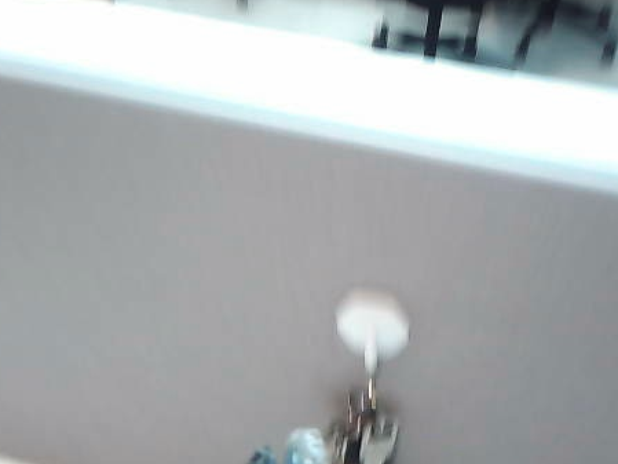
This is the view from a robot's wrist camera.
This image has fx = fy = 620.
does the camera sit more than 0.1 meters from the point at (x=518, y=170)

Yes.

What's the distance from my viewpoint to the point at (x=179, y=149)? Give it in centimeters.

23.2

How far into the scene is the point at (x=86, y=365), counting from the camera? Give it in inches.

13.9

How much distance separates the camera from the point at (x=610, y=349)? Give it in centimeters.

23.9

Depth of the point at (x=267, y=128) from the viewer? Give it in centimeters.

21.8

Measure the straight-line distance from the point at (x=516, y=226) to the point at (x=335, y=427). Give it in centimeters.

16.3

